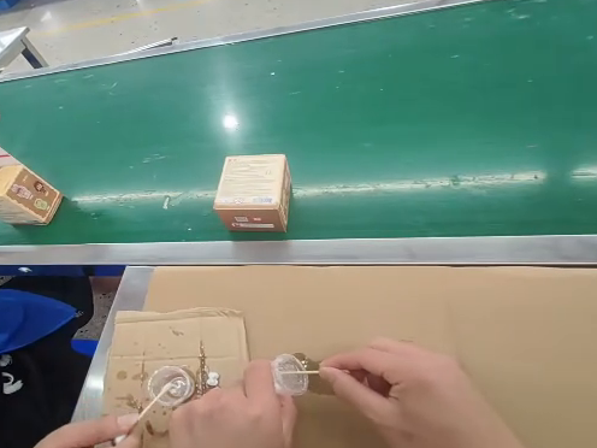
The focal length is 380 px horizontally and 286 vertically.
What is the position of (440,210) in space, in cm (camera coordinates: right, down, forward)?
(15.3, -2.1, 48.5)

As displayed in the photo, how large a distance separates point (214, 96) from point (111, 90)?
0.804 feet

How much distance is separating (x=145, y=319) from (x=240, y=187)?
217 mm

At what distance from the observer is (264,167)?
1.462 ft

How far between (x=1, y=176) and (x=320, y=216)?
1.401 feet

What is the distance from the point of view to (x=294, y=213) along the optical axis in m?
0.493

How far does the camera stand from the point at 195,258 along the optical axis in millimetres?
452

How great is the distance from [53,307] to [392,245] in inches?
23.92

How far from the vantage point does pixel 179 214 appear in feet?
1.629

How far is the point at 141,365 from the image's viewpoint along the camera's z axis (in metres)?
0.368

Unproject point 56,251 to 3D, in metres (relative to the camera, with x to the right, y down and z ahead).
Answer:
(-0.340, 0.054, 0.487)

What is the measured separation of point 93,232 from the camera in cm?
50.3

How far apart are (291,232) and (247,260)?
7.1 cm

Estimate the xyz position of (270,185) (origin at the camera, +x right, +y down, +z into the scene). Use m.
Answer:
(-0.032, -0.057, 0.431)

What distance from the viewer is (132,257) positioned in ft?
1.520

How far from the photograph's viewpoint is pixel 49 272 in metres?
0.634

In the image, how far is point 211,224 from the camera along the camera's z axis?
484 millimetres

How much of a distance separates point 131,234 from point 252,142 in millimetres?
248
